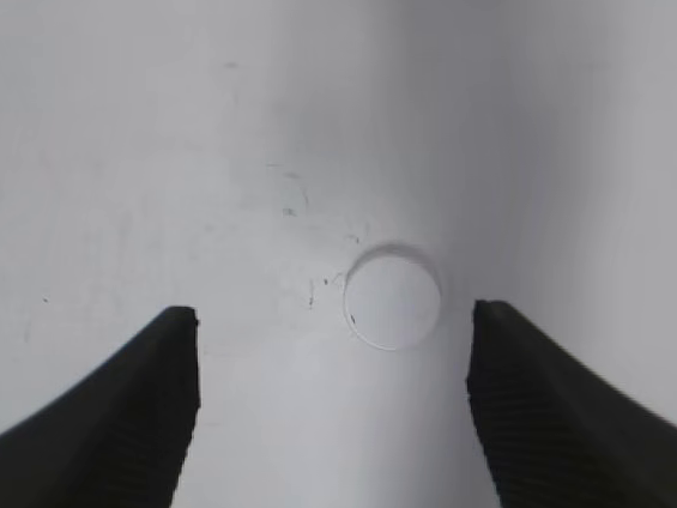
Checking: how far is the spot at (x=107, y=241) from my camera right now in m? Answer in JSON.
=> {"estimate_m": 0.250}
How far does the spot at (x=144, y=321) lie from the point of view of this shot in m? Answer in JSON.
=> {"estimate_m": 0.256}
Give me the depth of the spot at (x=441, y=58). Measure in m. Answer in JSON.
=> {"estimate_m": 0.222}
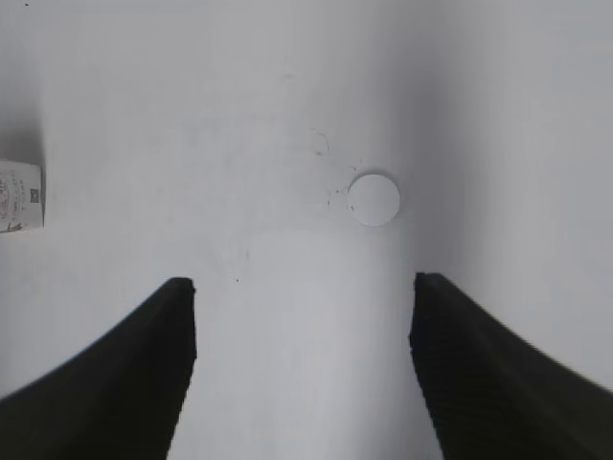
Checking: how far is the spot at (x=135, y=13) from my camera right now in m? Answer in JSON.
=> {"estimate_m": 0.372}
How far does the spot at (x=257, y=61) lie from the point of view of this shot in m? Answer in JSON.
=> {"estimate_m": 0.360}
Give me the depth of the spot at (x=479, y=40). Measure in m. Answer in JSON.
=> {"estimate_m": 0.338}
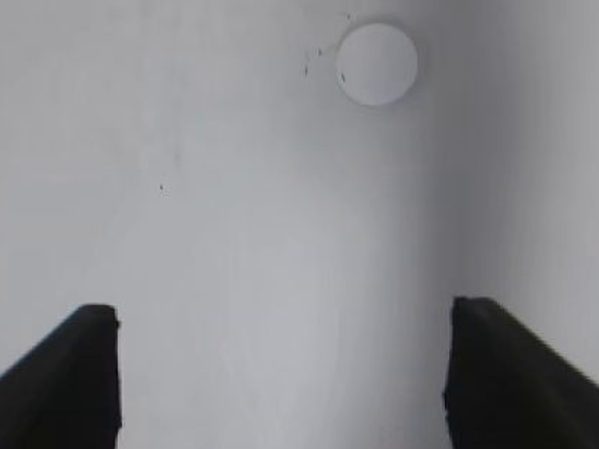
Checking: how far is the spot at (x=16, y=175) from my camera right now in m? Answer in JSON.
=> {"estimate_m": 0.362}
How far does the spot at (x=212, y=333) lie from the point of view of this shot in m? Answer in JSON.
=> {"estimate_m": 0.363}
Give me the depth of the spot at (x=333, y=237). Measure in m. Answer in JSON.
=> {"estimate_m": 0.350}
